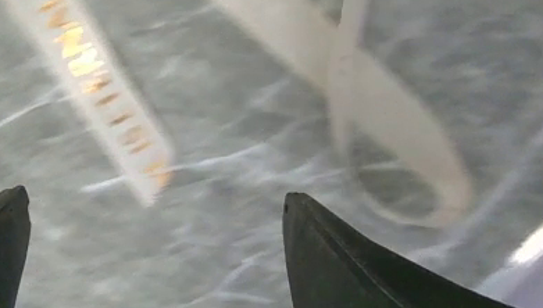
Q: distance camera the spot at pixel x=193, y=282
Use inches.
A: 11.4 inches
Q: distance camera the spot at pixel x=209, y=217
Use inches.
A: 10.9 inches
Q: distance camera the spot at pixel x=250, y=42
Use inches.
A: 9.8 inches
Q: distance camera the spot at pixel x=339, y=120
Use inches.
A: 10.8 inches
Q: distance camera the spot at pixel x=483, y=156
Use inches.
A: 11.7 inches
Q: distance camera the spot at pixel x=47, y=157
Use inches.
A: 9.8 inches
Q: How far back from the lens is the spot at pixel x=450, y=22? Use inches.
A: 10.5 inches
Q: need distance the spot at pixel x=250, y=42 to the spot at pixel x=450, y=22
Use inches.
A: 3.4 inches
